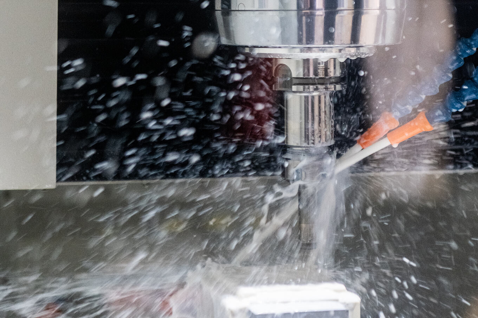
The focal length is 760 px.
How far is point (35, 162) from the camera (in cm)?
59.7
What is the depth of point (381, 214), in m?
0.69
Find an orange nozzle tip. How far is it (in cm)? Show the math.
Pixel: (410, 129)
Edge pixels: (388, 140), (427, 120)
Size in pixels = √((427 - 388)² + (140 - 120)²) = 44 px
Real size ≈ 3.5 cm
Depth = focal length · real size / size in pixels = 760 · 3.5 / 44 = 60.5 cm
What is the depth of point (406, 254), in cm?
68.7
